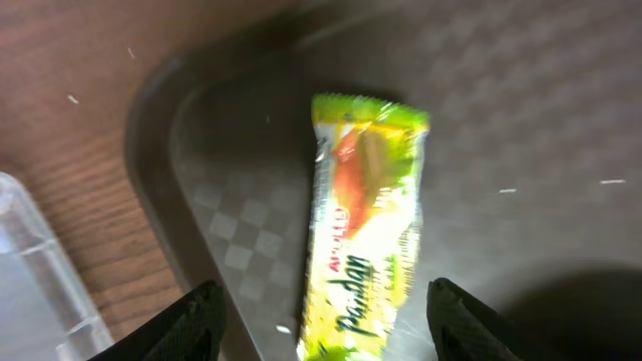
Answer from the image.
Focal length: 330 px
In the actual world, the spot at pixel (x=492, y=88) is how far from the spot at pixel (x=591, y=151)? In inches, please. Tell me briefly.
roughly 2.4 inches

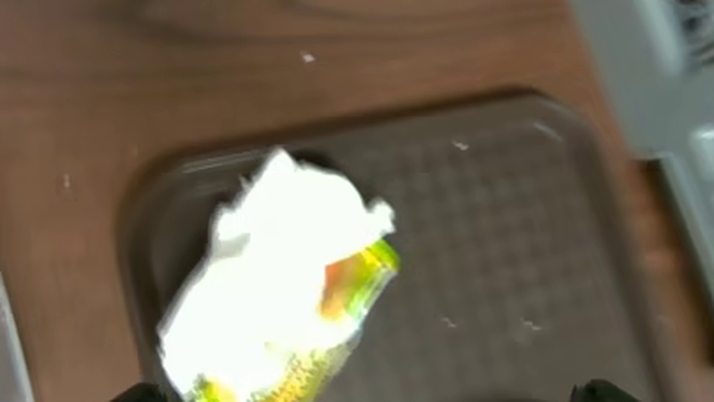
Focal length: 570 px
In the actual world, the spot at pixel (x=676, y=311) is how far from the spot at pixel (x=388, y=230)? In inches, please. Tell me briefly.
roughly 8.4 inches

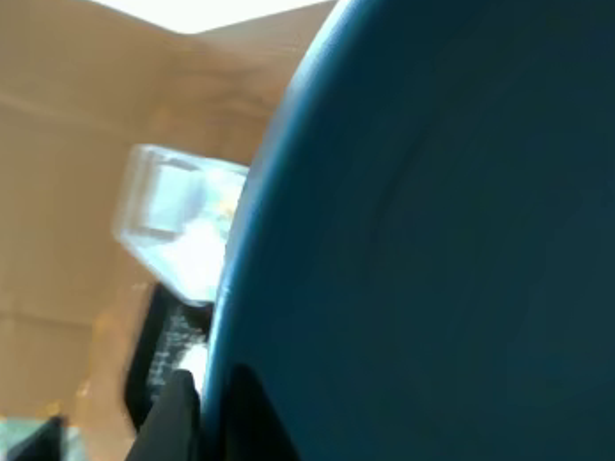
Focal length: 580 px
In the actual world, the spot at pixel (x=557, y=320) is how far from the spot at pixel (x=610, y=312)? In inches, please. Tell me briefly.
roughly 0.6 inches

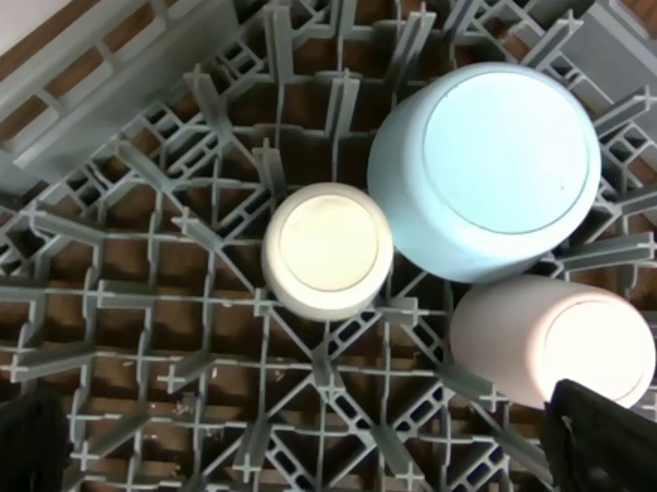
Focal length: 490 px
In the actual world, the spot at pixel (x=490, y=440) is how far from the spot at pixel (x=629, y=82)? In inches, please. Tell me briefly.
roughly 9.3 inches

